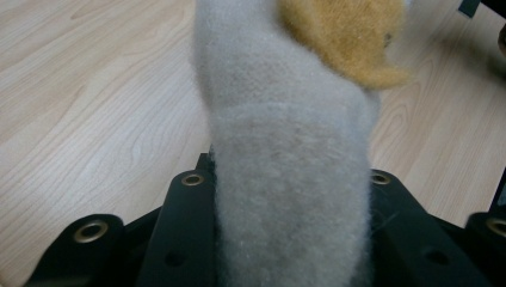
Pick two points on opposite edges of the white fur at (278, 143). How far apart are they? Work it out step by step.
True span: about 4.6 cm
Opposite edges: (213, 143), (366, 143)
Span in the image = 366 - 213 = 153 px
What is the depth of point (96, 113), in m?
0.216
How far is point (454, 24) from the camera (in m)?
0.322
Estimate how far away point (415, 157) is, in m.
0.251
